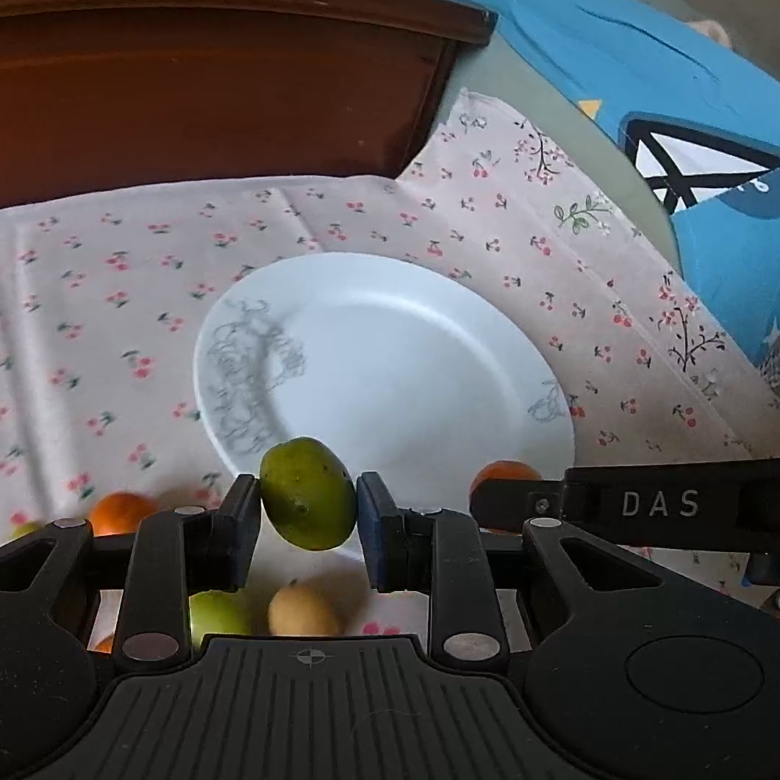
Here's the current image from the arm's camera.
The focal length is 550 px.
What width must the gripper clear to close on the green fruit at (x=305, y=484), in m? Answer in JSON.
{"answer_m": 0.024}
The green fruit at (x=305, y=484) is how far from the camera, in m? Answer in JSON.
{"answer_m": 0.139}
